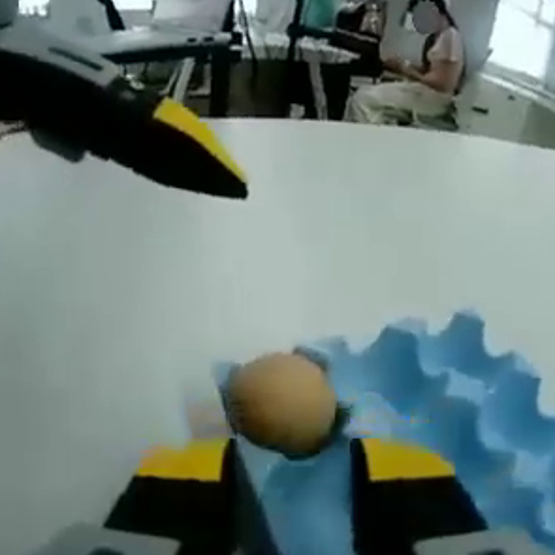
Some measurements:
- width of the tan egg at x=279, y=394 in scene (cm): 4.0
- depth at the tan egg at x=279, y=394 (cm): 12.9
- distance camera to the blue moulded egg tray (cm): 16.2
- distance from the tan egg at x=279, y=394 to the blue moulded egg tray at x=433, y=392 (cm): 7.6
